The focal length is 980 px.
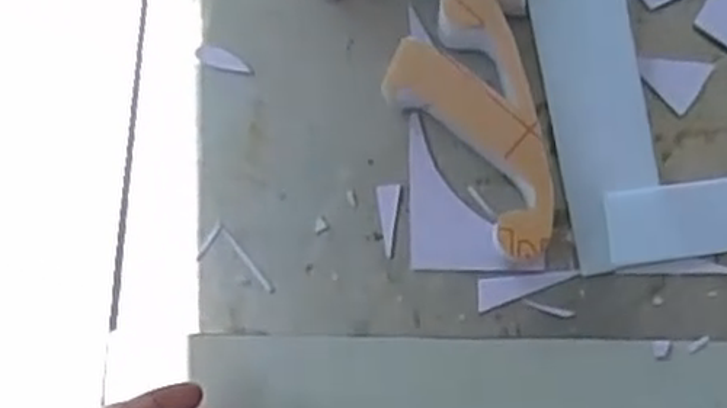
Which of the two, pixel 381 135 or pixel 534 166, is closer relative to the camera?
pixel 534 166

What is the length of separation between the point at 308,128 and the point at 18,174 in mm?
253

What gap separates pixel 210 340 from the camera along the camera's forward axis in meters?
0.544

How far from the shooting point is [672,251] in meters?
0.503

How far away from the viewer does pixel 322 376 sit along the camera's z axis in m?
0.534

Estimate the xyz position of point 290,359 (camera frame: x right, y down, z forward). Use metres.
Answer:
(-0.039, 0.084, 0.537)

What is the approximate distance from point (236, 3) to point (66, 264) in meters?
0.261

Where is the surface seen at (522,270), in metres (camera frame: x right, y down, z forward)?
(0.085, 0.036, 0.519)

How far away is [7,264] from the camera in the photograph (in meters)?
0.700

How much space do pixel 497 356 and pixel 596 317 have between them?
0.188 ft

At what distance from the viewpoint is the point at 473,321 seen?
0.525 meters

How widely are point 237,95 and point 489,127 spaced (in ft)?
0.486

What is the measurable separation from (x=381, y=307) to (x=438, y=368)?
0.148ft

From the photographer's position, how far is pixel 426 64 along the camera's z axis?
49.3cm

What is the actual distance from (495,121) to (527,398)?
0.149m

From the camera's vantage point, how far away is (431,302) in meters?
0.529

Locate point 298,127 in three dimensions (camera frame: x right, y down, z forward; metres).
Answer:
(-0.034, -0.041, 0.552)

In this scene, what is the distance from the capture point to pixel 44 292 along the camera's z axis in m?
0.715

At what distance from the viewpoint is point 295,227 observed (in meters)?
0.545
